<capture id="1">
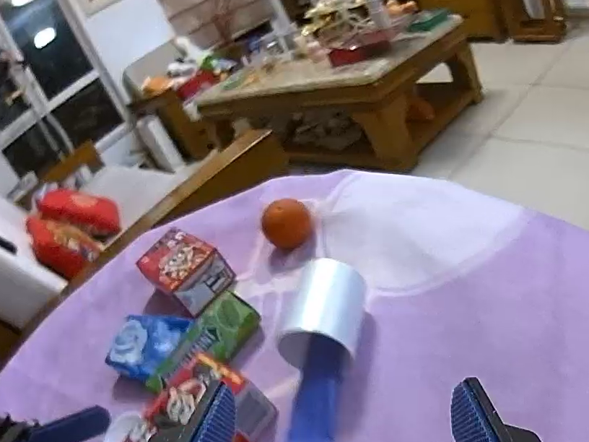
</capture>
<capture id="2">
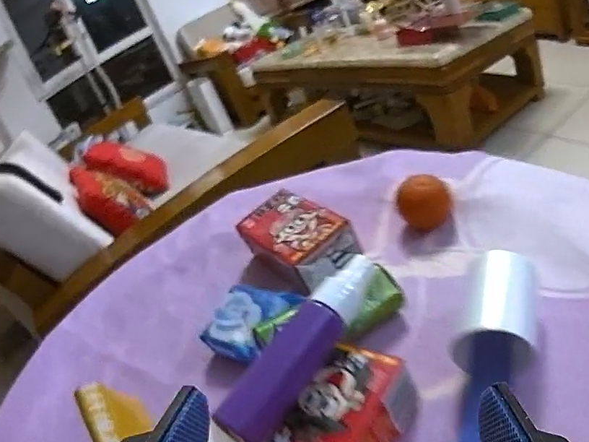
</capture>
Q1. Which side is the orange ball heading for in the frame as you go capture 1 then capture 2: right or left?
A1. Right

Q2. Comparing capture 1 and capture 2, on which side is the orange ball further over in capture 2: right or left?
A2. Right

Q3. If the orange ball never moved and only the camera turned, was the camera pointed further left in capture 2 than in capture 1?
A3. Yes

